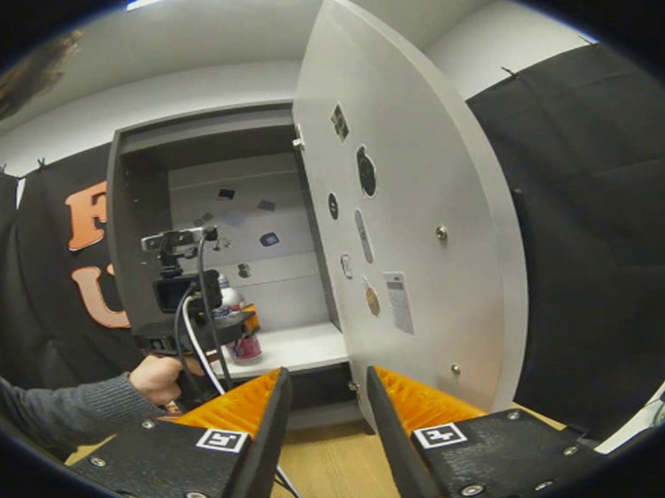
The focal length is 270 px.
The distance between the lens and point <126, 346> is 0.77 m.
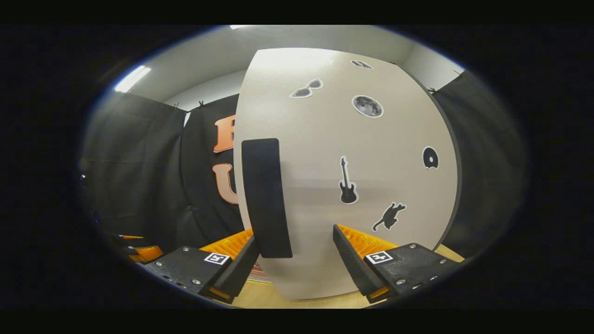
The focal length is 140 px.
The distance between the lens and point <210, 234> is 0.86 m.
